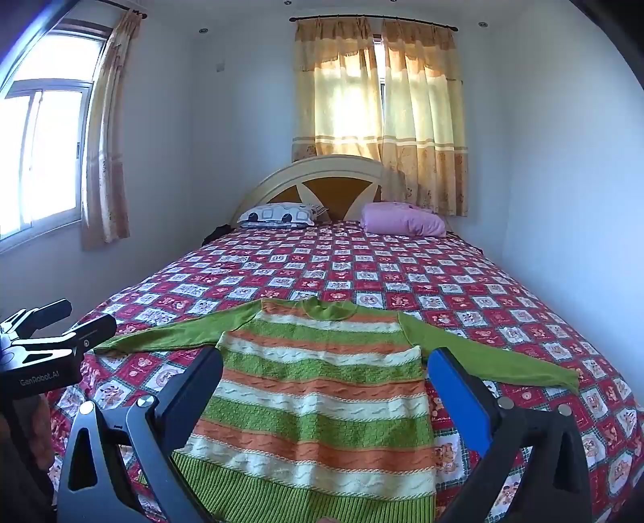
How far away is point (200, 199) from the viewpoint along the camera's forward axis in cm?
213.0

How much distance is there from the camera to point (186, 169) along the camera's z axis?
1.955 metres

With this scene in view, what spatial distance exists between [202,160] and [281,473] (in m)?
2.496

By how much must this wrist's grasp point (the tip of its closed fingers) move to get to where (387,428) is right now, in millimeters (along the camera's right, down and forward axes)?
(81, 160, 140)

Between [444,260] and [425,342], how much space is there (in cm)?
69.0

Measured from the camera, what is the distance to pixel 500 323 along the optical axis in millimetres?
515

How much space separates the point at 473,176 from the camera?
1.755m

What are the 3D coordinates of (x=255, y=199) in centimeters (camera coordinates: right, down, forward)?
(-60.8, -67.9, 206.5)

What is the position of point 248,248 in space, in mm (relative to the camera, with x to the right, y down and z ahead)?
(-392, -144, 1243)

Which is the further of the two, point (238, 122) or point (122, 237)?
point (238, 122)

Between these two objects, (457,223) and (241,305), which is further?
(457,223)

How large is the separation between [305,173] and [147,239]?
4.569 feet

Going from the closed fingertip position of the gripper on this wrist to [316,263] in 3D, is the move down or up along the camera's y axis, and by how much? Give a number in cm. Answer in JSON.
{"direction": "up", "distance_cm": 8.8}

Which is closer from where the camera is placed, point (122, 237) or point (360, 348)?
point (360, 348)

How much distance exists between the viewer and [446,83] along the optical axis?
1406 mm

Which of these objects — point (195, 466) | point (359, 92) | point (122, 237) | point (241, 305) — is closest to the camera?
point (195, 466)

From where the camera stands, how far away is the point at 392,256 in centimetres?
104.1

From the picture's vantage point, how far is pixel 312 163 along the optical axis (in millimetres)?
1878

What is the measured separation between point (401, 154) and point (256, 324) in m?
1.768

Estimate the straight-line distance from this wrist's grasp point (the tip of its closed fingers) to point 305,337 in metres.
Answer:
0.378

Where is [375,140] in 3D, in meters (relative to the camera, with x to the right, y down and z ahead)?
(0.415, -1.096, 1.757)

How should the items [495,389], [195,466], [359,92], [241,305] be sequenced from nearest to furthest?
[195,466]
[495,389]
[241,305]
[359,92]

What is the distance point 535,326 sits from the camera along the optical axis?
0.477m

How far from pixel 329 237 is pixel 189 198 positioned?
5.186 ft

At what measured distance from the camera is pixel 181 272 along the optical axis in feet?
2.867

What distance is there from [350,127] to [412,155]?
1.794 ft

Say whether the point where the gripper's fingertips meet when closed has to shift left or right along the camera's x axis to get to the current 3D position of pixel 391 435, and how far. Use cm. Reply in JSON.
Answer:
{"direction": "right", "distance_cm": 8.4}
